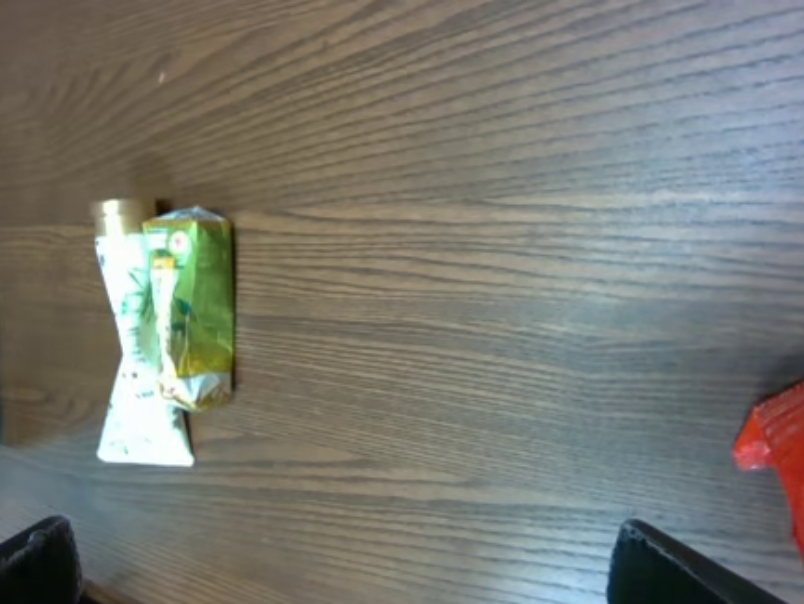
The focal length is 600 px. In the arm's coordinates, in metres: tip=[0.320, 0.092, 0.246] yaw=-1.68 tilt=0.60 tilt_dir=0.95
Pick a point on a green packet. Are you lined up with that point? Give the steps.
Green packet: at (188, 337)
Where the gripper would land, going straight down: (596, 337)
Offset right in the image ≈ -0.256 m
Offset up in the image ≈ -0.018 m
Image right, in the arm's axes = (cos(yaw), sin(yaw)) = (cos(-1.68), sin(-1.68)) = (-0.109, -0.994)
Image up, in the arm's axes = (-sin(yaw), cos(yaw)) = (0.994, -0.109)
Move = offset right × image right + offset up × image up = -0.256 × (-0.109, -0.994) + (-0.018) × (0.994, -0.109) = (0.010, 0.256) m
Goal = tip + move = (0.320, 0.092) + (0.010, 0.256) = (0.330, 0.348) m
Length of the move = √(0.010² + 0.256²) = 0.256 m
Lined up (within 0.02 m)? 0.256 ≥ 0.02, so no
